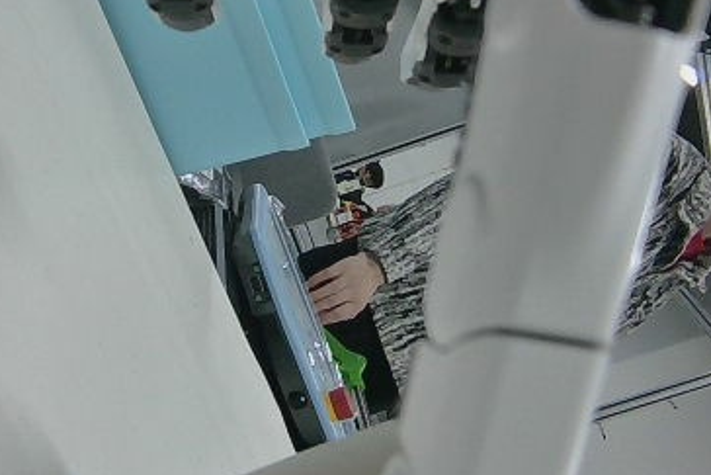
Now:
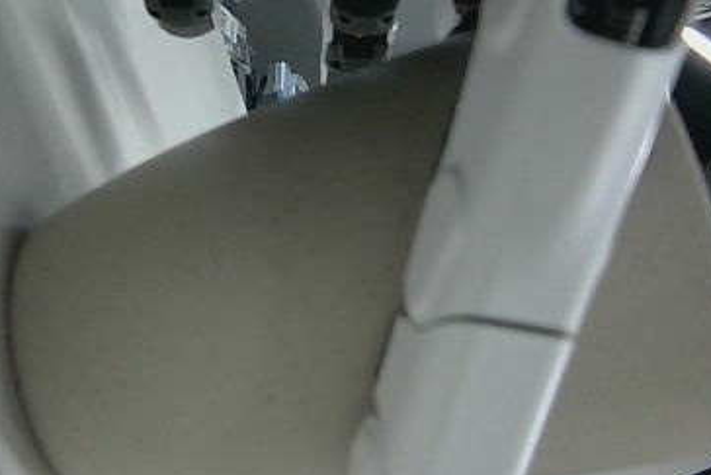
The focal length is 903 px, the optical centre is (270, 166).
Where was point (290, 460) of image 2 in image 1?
out of view
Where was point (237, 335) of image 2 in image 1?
out of view
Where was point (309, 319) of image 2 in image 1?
out of view
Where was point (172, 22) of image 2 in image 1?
on the gripper
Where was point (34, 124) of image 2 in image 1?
out of view
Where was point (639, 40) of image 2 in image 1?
on the gripper
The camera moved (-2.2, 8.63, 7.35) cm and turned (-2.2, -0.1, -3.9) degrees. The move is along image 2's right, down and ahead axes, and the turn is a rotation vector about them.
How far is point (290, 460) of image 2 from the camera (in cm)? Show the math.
Match in image 1: out of view, so can't triangulate
Depth by eye ≈ 12.4 cm
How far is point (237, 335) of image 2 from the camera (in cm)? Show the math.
Match in image 1: out of view, so can't triangulate
Depth by eye ≈ 12.0 cm
